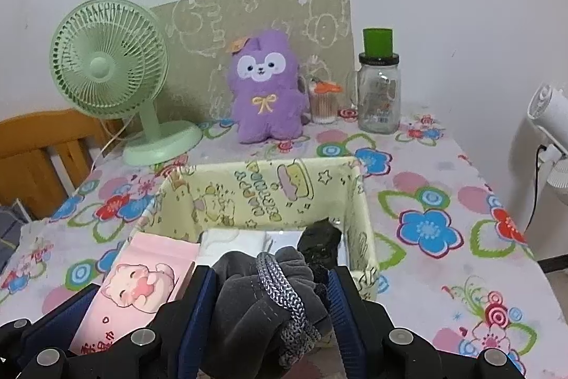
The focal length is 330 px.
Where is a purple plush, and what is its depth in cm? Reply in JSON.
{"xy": [269, 106], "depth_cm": 55.6}
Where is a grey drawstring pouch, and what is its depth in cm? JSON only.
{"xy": [263, 330], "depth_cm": 10.2}
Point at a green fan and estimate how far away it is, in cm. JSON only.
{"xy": [108, 46], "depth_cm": 42.0}
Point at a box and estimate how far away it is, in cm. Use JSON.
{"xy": [260, 194], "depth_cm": 33.8}
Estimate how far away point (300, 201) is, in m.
0.34
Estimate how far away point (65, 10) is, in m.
0.57
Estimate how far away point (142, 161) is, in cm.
58.7
